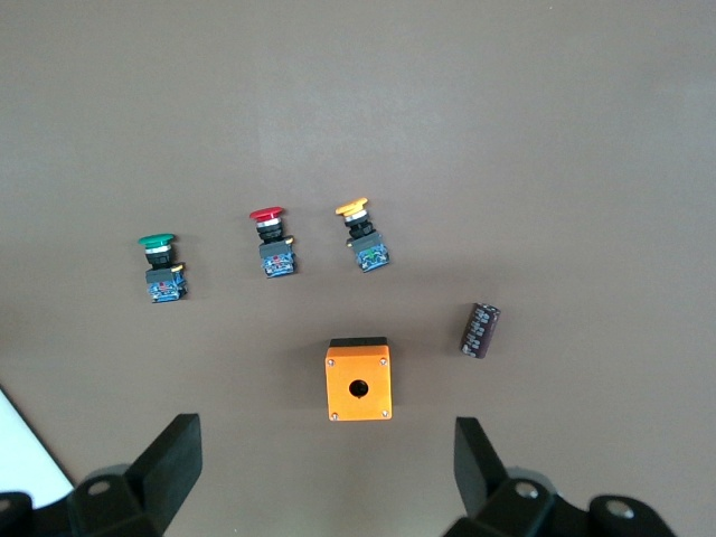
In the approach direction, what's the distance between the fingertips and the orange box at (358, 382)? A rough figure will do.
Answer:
326 millimeters or so.
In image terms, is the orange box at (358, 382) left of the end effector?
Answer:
Nope.
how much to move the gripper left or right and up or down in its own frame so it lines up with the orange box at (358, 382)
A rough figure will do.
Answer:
Move the gripper 11 millimeters to the right and 108 millimeters down.
